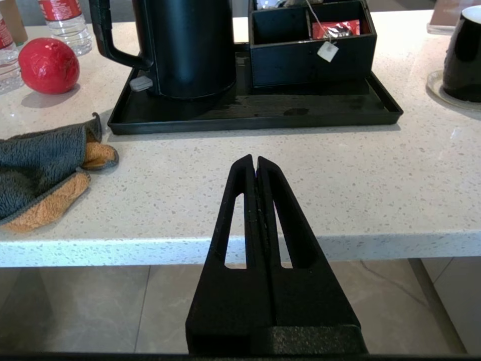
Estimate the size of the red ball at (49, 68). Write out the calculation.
True span ≈ 7.7 cm
Edge pixels: (49, 38), (49, 94)
Apparent span = 94 - 38 = 56 px
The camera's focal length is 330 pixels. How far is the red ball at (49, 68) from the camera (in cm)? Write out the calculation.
Depth = focal length × true span / apparent span = 330 × 7.7 / 56 = 45.4 cm
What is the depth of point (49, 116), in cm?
44.5
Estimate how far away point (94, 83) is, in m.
0.502
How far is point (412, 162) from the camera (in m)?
0.345
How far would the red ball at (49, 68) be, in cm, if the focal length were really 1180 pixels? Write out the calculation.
Depth = focal length × true span / apparent span = 1180 × 7.7 / 56 = 162.2 cm
